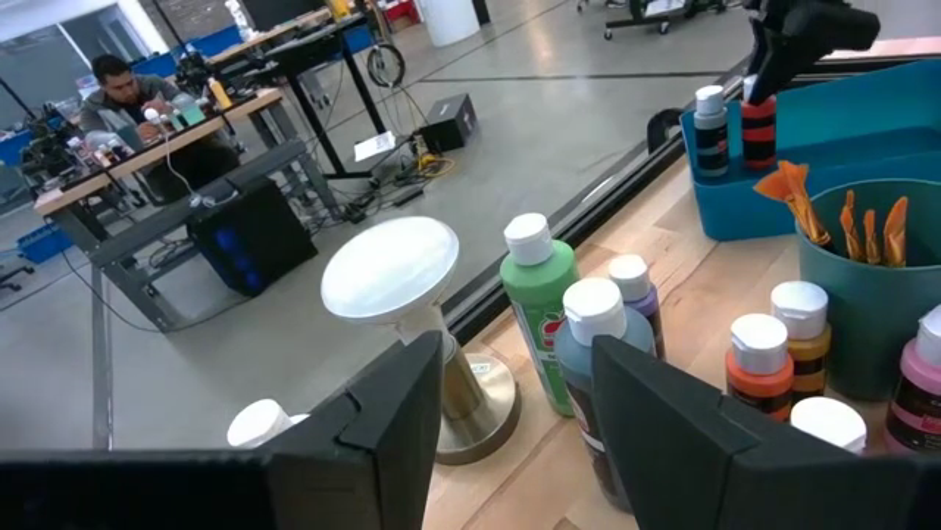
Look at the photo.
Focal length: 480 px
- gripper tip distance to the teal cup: 242mm
